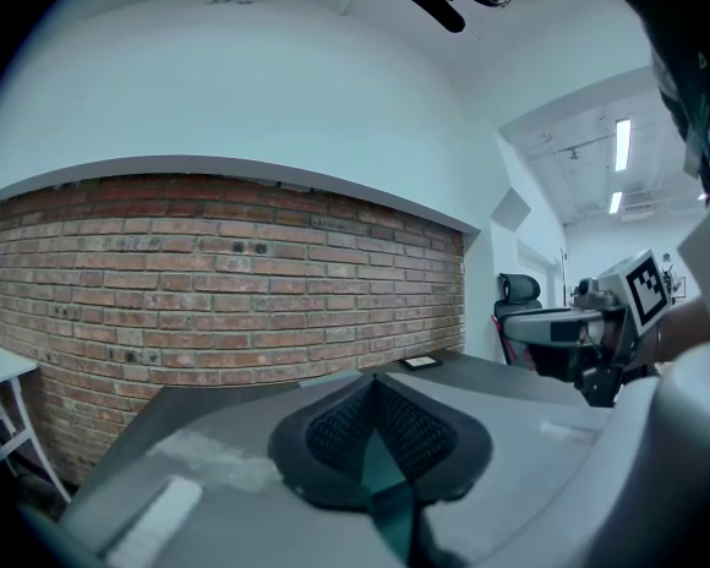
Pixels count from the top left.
Q: I'm checking: the surface at <247, 285> further than 30 inches from the camera?
a: Yes
b: No
A: b
Q: Is the surface at <449, 151> farther from the camera than the surface at <454, 369>?
a: No
b: Yes
A: b
Q: The surface at <470, 234> closer than 50 inches to the lens?
a: No
b: Yes
A: b
Q: What's the z-distance of the surface at <437, 310> from the camera?
a: 54.7 inches
b: 21.9 inches
c: 34.6 inches
A: c
Q: Give me the depth of the surface at <437, 350>.
a: 34.1 inches
b: 63.4 inches
A: a
